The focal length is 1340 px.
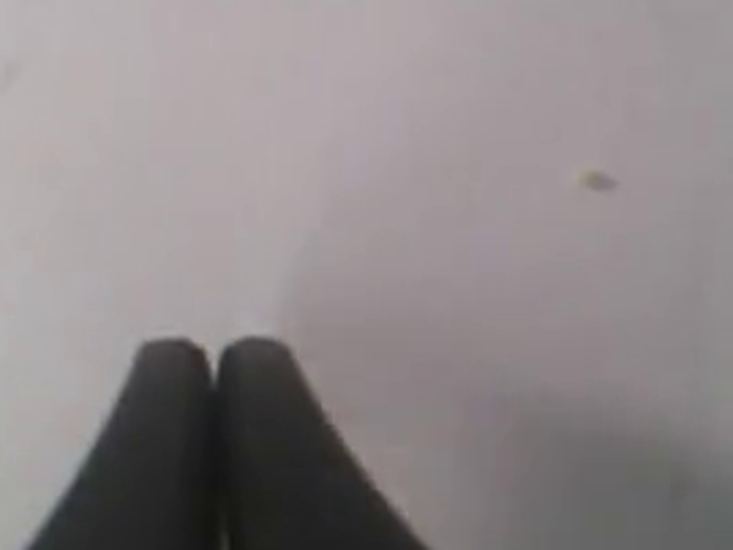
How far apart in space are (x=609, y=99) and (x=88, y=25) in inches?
2.11

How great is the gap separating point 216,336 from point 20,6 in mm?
41

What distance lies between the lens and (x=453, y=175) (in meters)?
0.135

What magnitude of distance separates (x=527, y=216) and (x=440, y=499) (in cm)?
3.1

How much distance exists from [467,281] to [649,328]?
1.8 centimetres

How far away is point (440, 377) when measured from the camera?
0.458 feet

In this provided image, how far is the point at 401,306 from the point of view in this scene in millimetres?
139

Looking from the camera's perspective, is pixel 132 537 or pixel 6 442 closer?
pixel 132 537

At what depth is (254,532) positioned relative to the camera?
0.096 meters

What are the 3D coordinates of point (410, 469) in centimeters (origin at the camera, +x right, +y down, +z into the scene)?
(0.4, 2.0, 14.2)

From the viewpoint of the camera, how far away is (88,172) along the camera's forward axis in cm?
14.3

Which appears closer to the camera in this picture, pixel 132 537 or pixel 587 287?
pixel 132 537

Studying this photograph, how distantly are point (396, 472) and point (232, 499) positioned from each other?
4.2cm

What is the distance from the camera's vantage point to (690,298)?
0.134m

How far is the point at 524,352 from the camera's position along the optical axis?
0.138m

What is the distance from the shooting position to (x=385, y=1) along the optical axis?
0.437 feet

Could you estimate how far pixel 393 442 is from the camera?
5.59 inches

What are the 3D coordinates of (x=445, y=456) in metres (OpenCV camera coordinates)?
(0.008, 0.018, 0.141)

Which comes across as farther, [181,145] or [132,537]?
[181,145]

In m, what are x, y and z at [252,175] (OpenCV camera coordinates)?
(-0.012, -0.010, 0.139)

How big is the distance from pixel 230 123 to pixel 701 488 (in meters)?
0.058
